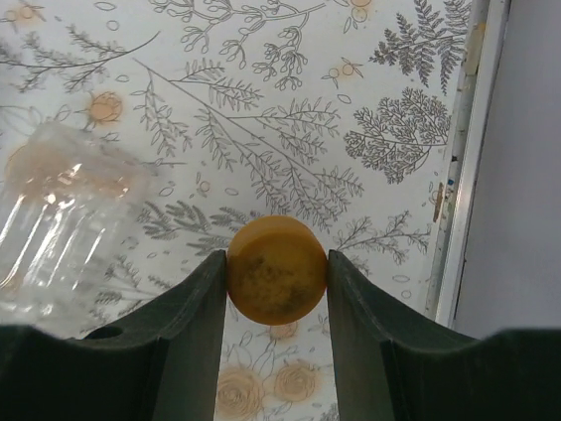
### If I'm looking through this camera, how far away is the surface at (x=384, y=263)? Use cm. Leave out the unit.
25.3

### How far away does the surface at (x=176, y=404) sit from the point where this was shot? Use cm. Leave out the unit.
6.9

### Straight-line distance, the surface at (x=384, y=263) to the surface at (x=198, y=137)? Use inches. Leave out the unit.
5.6

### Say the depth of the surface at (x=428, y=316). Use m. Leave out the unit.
0.263

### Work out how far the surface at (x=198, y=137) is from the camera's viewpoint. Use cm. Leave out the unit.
23.5

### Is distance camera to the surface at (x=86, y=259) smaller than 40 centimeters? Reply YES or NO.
YES

